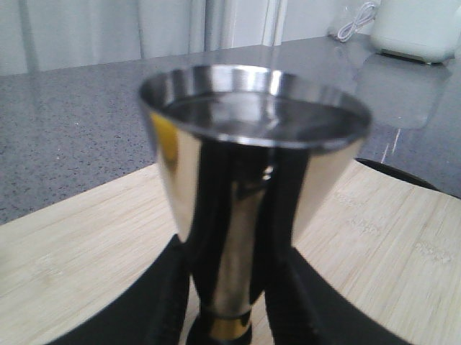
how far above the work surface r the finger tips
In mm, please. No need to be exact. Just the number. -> 75
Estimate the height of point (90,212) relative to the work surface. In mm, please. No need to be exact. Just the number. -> 19
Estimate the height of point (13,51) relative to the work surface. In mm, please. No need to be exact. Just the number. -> 23
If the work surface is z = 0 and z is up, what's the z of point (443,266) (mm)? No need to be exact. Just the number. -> 20
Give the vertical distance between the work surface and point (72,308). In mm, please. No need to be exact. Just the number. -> 20
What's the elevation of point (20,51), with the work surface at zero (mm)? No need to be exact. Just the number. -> 22
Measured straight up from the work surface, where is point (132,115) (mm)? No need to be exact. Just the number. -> 0
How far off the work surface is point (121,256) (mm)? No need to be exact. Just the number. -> 19
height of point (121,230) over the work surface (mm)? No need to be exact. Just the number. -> 19
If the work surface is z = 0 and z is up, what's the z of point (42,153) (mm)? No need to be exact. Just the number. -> 0
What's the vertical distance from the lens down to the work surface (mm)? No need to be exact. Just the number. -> 160
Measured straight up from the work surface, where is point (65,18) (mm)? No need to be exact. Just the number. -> 63
